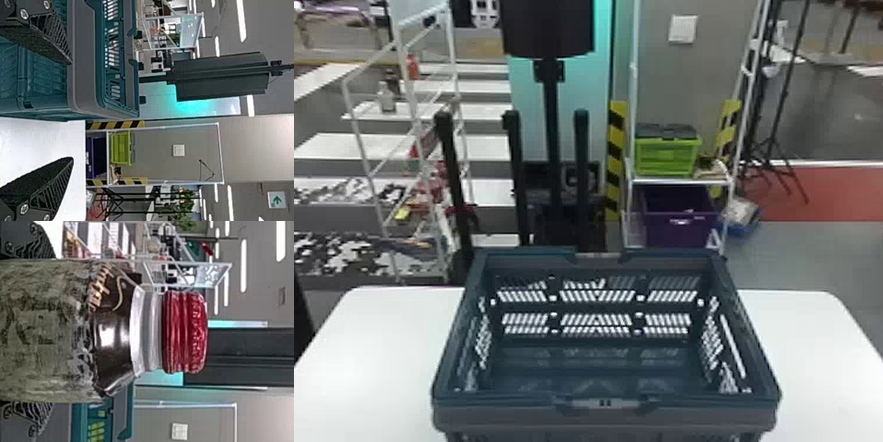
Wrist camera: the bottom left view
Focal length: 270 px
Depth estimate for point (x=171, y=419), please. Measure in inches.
88.4 in.
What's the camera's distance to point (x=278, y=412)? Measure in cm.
The depth is 212.9 cm.
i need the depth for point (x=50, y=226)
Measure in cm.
Estimated at 68.7 cm.
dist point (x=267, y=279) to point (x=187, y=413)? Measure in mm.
About 3576 mm, straight-line.
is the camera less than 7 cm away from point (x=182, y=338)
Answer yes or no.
No.
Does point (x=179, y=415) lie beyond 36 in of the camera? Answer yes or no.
Yes.
